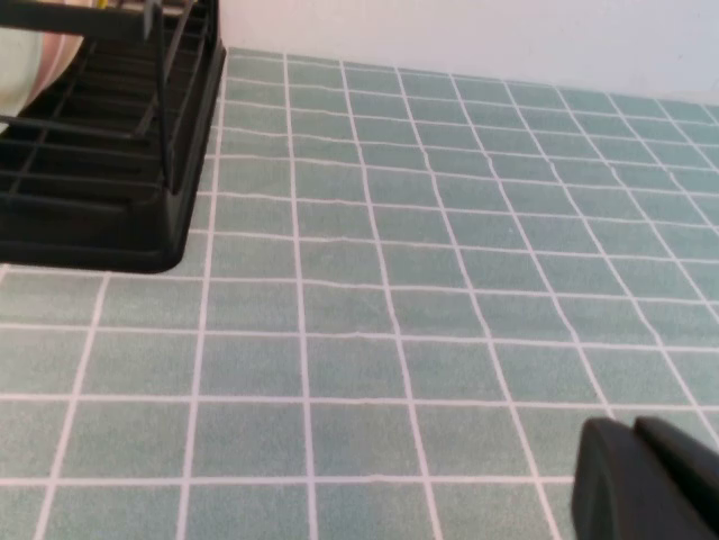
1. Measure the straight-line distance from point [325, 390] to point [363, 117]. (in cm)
They're about 21.4 centimeters apart.
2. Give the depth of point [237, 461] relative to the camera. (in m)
It's 0.237 meters away.
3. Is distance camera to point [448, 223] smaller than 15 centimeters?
No.
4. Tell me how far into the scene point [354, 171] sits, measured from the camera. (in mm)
Its depth is about 377 millimeters.
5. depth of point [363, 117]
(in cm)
42.2 centimeters or so.
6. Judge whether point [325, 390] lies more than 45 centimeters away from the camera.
No.
